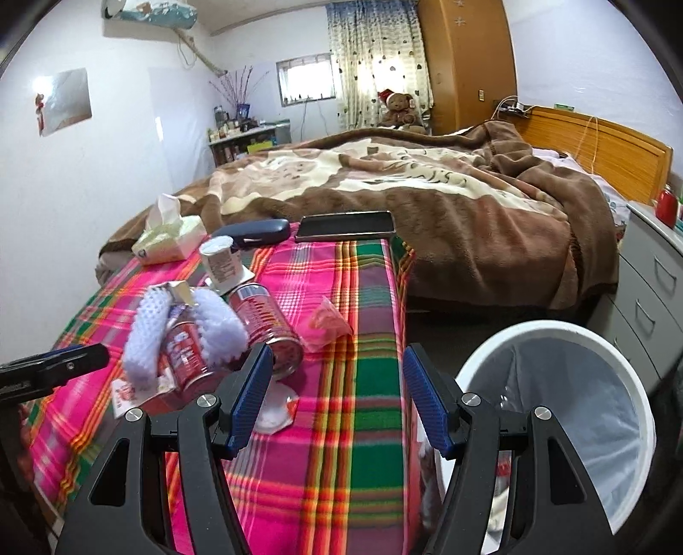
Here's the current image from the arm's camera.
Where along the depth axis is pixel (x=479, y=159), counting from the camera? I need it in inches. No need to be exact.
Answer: 40
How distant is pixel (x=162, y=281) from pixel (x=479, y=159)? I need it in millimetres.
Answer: 1299
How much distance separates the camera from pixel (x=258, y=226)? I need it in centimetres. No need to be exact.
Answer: 42
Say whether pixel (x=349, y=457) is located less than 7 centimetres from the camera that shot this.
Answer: no
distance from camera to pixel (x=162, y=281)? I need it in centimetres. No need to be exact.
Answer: 37
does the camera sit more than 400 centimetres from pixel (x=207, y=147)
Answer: no
